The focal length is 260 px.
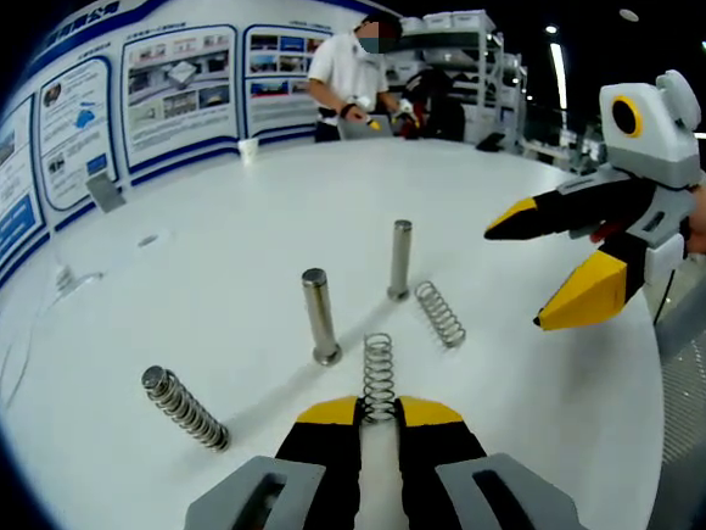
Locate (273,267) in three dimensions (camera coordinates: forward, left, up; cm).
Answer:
(23.2, 7.4, -0.2)

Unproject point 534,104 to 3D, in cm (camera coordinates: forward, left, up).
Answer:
(330.4, -338.1, 316.2)

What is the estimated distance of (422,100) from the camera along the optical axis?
1973 millimetres

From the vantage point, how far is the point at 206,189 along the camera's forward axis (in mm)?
538

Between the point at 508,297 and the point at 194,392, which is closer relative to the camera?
the point at 194,392

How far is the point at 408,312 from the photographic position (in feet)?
0.58

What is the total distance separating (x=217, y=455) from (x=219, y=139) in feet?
7.31

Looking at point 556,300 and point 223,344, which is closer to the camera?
point 556,300

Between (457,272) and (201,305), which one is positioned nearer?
(201,305)

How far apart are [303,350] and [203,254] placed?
0.19 metres

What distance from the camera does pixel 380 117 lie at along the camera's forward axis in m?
1.41

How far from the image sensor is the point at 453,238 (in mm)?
269

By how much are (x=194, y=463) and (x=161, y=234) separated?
14.38 inches

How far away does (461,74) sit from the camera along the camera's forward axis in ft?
5.53

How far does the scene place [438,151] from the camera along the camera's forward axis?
0.91 meters

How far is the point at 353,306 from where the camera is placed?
0.18m

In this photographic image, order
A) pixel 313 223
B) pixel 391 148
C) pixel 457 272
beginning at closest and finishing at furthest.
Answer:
pixel 457 272
pixel 313 223
pixel 391 148

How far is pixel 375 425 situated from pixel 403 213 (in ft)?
0.89

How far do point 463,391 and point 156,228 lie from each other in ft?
1.61

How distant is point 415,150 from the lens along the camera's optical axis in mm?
905

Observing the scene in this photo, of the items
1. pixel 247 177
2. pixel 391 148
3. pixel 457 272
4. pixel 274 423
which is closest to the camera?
pixel 274 423

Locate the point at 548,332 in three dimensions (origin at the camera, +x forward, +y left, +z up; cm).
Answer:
(14.5, -14.3, -4.8)

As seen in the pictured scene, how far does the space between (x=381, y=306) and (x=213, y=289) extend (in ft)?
0.48
